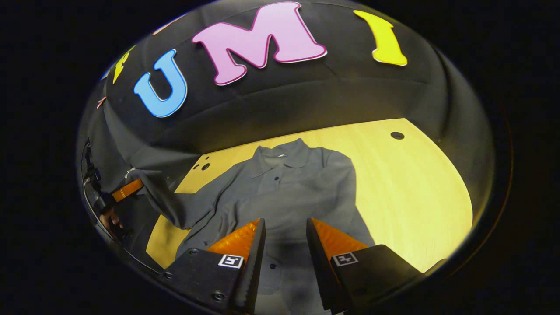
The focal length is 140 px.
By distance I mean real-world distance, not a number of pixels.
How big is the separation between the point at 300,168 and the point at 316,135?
7.07 inches

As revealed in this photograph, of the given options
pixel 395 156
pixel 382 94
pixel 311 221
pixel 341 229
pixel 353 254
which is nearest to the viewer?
pixel 353 254

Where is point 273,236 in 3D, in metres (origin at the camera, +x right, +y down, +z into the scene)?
(-0.016, 0.173, 0.245)

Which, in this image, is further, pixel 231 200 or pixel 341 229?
pixel 231 200

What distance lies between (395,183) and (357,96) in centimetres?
34.2

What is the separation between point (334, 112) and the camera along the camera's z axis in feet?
1.49

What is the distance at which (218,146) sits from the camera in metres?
0.64

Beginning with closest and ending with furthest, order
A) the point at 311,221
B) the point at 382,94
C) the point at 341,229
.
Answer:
the point at 311,221, the point at 341,229, the point at 382,94

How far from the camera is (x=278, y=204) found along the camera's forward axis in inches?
12.60

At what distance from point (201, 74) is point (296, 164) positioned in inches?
18.42

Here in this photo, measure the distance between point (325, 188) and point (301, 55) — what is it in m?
0.41

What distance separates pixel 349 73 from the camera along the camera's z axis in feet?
1.04

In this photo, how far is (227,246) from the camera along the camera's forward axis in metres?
0.09

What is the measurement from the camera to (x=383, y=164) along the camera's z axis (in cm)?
29.7

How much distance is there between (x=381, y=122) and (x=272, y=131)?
1.494 feet

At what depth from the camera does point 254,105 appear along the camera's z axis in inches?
17.57

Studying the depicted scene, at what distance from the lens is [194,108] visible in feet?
1.44

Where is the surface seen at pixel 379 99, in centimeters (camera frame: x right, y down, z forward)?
(35.9, -25.4, 37.5)

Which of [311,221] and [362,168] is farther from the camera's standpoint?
[362,168]

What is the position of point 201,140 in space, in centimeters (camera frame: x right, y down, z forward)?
(-37.9, -11.4, 59.3)

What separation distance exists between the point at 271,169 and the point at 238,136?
0.25 meters

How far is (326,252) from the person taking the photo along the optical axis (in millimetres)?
75

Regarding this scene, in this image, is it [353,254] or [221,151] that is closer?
[353,254]
